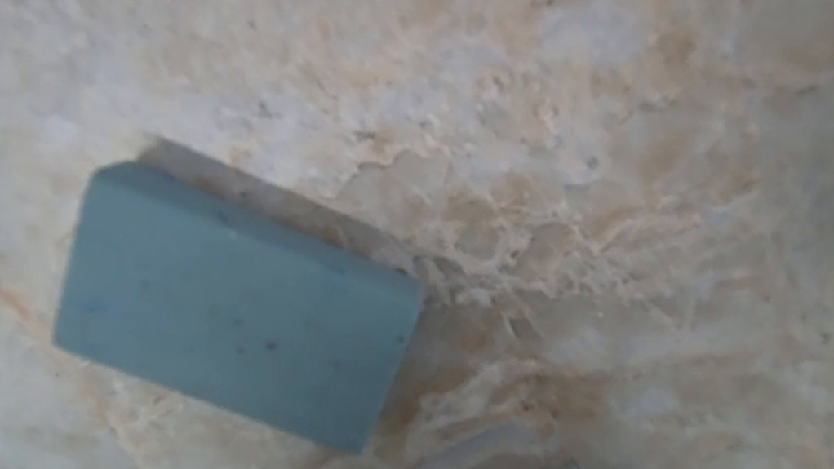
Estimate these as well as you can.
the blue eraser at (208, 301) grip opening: 2.5 cm.
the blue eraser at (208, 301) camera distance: 7.2 cm.
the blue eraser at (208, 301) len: 4.3 cm.
